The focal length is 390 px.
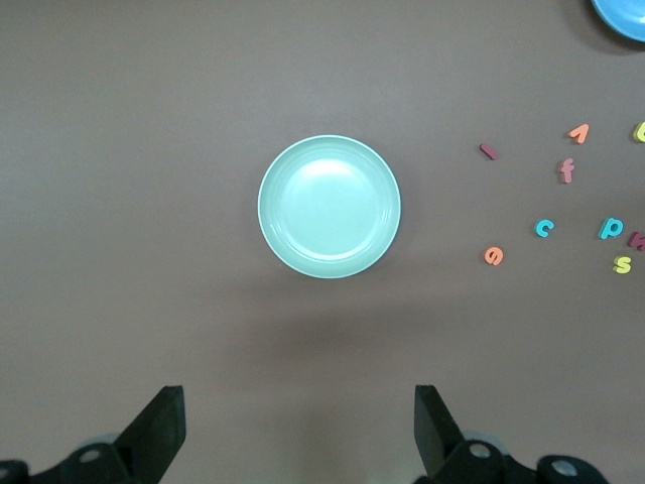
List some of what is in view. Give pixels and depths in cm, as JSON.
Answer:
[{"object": "green plate", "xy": [328, 208], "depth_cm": 55.8}]

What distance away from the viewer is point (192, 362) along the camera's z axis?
60.8 centimetres

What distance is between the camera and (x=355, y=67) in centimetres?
53.0

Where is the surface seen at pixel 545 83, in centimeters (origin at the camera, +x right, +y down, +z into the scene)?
(30.0, -22.3, 52.8)

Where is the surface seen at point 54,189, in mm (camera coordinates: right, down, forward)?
(-397, -84, 568)

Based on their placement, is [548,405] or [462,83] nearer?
[462,83]

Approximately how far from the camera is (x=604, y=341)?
587 mm

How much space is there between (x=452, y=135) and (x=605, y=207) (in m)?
0.24

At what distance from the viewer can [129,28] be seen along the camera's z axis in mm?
528

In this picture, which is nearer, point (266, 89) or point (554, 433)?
point (266, 89)

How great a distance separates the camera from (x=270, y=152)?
55.2 cm

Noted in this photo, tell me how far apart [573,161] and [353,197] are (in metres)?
0.31

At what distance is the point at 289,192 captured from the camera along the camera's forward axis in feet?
1.82

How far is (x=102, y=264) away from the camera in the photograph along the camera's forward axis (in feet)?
1.92

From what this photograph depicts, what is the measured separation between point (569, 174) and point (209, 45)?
0.53 metres

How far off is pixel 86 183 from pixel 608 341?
2.668 feet

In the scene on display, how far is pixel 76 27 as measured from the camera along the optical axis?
52.9 cm

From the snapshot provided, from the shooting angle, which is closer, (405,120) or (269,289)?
(405,120)
